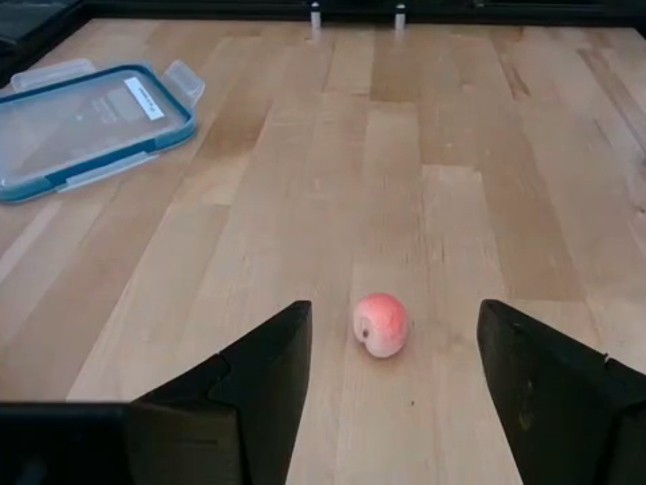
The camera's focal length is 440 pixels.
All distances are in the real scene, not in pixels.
the spot at pixel x=557, y=259 → the spot at pixel x=405, y=59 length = 12.1 inches.
viewer distance to the spot at pixel x=557, y=259 = 10.7 inches.
the spot at pixel x=543, y=326 camera range = 3.4 inches.
measured depth of the spot at pixel x=310, y=227 = 12.0 inches.
the spot at pixel x=384, y=396 camera depth = 8.5 inches.
the spot at pixel x=534, y=28 camera range = 20.9 inches.
less depth (the spot at pixel x=342, y=236 vs the spot at pixel x=405, y=59) = The spot at pixel x=342, y=236.
line length the spot at pixel x=384, y=396 to the spot at pixel x=310, y=227 = 5.2 inches.
